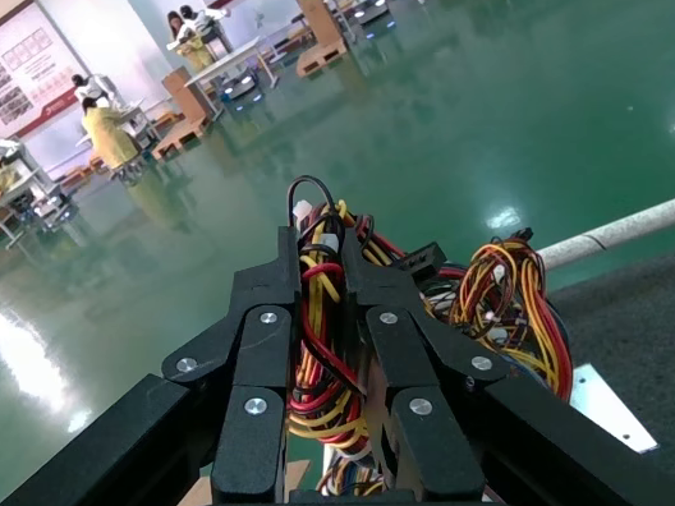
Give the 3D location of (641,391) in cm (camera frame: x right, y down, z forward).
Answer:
(29.8, 13.7, 58.5)

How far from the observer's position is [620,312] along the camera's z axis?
2.191 feet

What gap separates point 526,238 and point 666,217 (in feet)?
1.067

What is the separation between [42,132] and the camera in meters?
7.987

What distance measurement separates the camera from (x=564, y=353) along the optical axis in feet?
1.262

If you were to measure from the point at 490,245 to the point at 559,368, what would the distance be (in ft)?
0.307

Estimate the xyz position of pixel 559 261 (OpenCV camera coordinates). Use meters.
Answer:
(0.262, 0.009, 0.695)

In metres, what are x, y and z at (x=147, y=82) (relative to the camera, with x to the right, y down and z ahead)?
(-2.839, -2.553, 8.026)

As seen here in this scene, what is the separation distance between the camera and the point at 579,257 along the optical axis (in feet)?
2.254

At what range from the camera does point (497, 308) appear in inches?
16.14

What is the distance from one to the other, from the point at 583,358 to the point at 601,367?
0.022 m

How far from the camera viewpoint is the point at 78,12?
7472 millimetres

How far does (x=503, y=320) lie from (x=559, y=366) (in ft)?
0.158

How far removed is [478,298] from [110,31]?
860.9 cm

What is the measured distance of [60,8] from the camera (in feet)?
24.297

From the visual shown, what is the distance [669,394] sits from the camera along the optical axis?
0.569 meters

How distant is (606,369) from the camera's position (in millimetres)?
620
